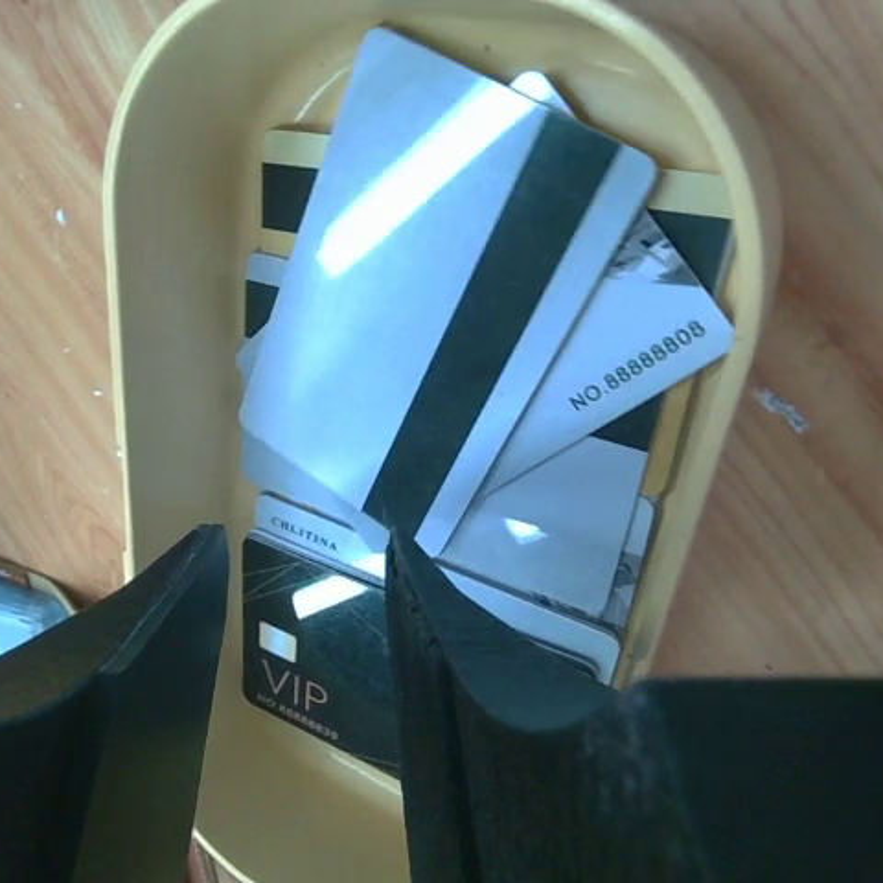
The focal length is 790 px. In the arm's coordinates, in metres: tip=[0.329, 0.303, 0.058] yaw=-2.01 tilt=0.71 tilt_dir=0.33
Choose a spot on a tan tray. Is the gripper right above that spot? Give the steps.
Tan tray: pixel (243, 65)
Going straight down, the gripper lands at: (357, 497)
Gap right in the image ≈ -0.017 m
Gap up in the image ≈ 0.083 m
Image right, in the arm's axes = (cos(yaw), sin(yaw)) = (cos(-2.01), sin(-2.01)) = (-0.425, -0.905)
Image up, in the arm's axes = (-sin(yaw), cos(yaw)) = (0.905, -0.425)
Move = gap right * image right + gap up * image up = -0.017 * (-0.425, -0.905) + 0.083 * (0.905, -0.425) = (0.082, -0.020) m
New position = tip + move = (0.329, 0.303) + (0.082, -0.020) = (0.411, 0.283) m
Length of the move = sqrt(0.082^2 + (-0.020)^2) = 0.084 m
Lined up (within 0.02 m)? 0.084 >= 0.02, so no
